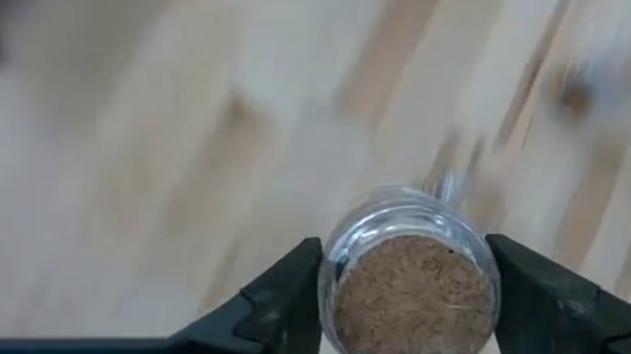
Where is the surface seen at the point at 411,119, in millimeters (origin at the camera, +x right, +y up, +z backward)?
(63, 37, -277)

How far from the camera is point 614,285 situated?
0.939ft

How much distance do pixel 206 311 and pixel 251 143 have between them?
0.326 feet

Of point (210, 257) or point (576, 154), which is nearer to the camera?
point (210, 257)

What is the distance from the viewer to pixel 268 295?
0.073 metres

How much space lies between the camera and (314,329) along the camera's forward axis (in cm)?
8.7

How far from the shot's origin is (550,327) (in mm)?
68

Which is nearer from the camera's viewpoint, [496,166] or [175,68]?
[175,68]

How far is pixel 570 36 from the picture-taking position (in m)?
0.300

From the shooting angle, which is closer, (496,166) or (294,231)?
(294,231)

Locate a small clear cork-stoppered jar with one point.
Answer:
(409,301)

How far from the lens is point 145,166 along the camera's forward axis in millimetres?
253

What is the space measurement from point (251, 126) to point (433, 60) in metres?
0.127

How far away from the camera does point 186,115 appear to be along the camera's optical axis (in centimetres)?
25.9

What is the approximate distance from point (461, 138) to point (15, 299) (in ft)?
0.888

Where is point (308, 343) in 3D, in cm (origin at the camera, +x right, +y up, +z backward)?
(-0.1, -3.1, -8.1)

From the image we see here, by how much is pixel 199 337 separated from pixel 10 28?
26.2 centimetres

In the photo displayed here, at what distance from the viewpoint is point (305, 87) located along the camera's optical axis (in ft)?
0.884
